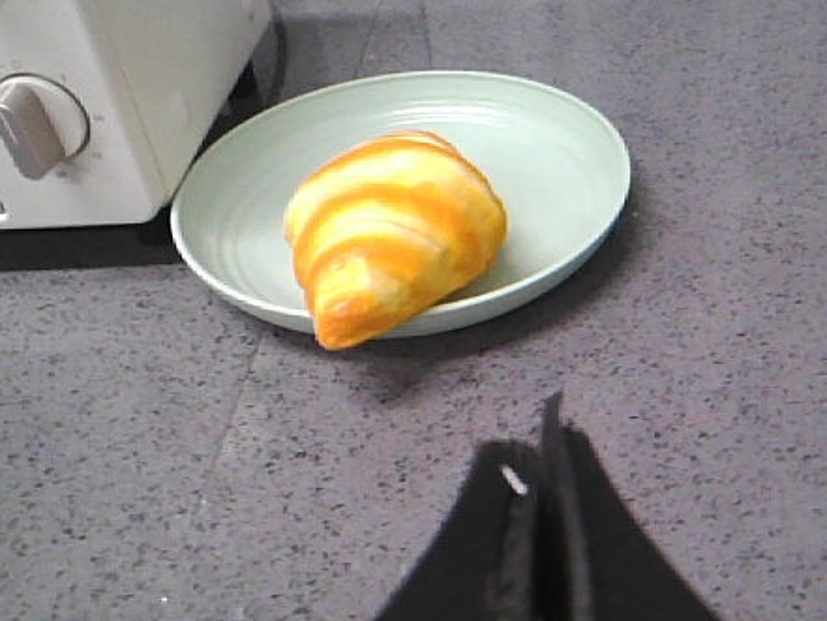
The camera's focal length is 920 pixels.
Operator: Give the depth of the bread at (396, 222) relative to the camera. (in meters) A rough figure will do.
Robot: Roughly 0.32 m from the viewpoint.
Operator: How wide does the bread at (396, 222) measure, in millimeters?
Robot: Looks like 77 mm.
